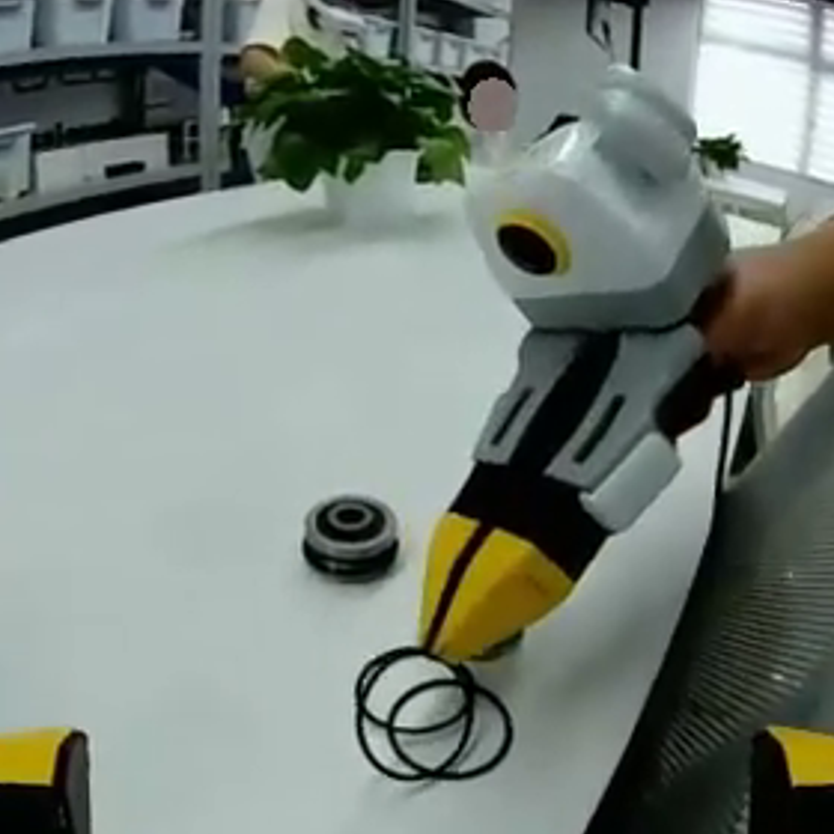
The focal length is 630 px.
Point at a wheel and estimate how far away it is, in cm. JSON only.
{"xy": [358, 534], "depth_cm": 27.2}
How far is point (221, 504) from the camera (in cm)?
31.1
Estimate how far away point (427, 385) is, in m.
0.448
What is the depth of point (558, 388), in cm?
22.5
